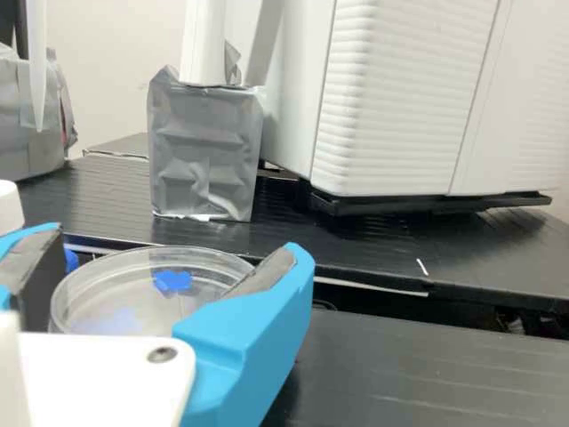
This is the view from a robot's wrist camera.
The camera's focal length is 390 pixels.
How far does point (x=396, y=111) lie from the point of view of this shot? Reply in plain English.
It's roughly 30.5 cm from the lens.
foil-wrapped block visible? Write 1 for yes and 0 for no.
1
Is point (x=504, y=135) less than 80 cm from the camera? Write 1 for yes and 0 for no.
1
